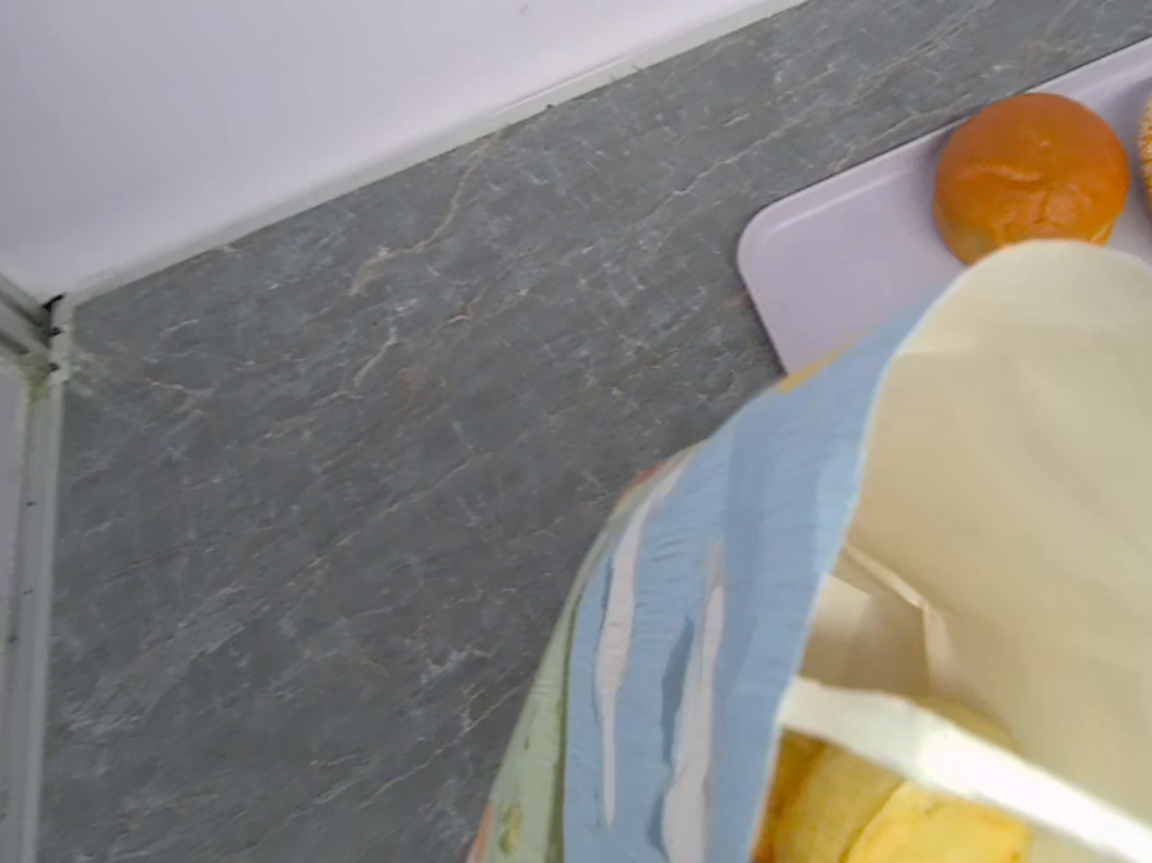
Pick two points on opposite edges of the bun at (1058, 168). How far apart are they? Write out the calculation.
True size: about 9.0 cm
Opposite edges: (935, 187), (1126, 159)
Apparent size = sqrt((1126 - 935)^2 + (187 - 159)^2) = 193 px
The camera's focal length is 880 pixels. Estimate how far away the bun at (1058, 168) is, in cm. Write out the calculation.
Distance from the camera = focal length * true size / apparent size = 880 * 9.0 / 193 = 41.0 cm
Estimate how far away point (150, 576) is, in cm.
47.8
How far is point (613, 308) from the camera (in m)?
0.494
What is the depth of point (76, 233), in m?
0.579
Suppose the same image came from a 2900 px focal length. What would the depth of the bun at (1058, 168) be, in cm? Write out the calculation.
Distance from the camera = focal length * true size / apparent size = 2900 * 9.0 / 193 = 135.2 cm
